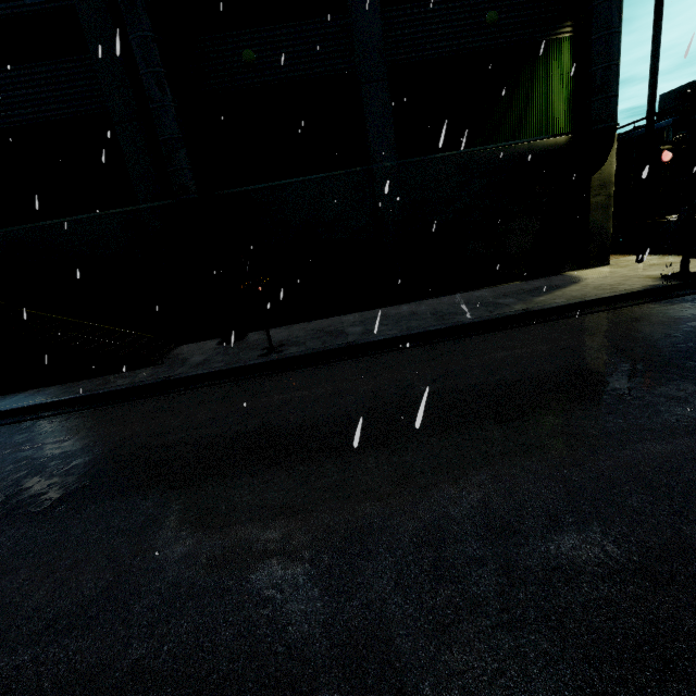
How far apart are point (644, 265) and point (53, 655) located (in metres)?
17.4

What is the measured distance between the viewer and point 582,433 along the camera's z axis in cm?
469

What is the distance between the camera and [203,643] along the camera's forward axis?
2922mm

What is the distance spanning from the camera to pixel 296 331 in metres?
12.2

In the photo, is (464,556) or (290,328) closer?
(464,556)

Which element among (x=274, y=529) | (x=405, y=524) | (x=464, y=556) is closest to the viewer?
(x=464, y=556)

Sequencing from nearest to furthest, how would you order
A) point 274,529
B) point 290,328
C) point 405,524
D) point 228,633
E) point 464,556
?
point 228,633 < point 464,556 < point 405,524 < point 274,529 < point 290,328

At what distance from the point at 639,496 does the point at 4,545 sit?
758 cm

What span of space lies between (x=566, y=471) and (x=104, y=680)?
4.83 m

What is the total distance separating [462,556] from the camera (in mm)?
3275

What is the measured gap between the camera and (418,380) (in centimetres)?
721

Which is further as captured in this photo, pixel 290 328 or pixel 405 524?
pixel 290 328

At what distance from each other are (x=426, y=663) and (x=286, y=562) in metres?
1.57

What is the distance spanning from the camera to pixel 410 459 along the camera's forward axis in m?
4.78

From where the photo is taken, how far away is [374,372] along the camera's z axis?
26.3ft

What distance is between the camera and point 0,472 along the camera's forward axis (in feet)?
21.2

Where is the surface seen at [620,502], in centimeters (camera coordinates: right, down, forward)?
(277, 158, 354)

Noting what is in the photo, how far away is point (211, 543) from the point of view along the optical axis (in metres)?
3.96

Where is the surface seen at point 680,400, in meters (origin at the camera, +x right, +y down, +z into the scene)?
(4.78, 0.76, 5.01)

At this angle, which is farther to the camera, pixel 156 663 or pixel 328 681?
pixel 156 663

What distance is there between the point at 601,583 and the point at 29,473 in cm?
848

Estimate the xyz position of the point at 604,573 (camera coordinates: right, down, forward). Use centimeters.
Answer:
(214, 189, 291)

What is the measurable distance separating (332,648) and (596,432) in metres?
4.14
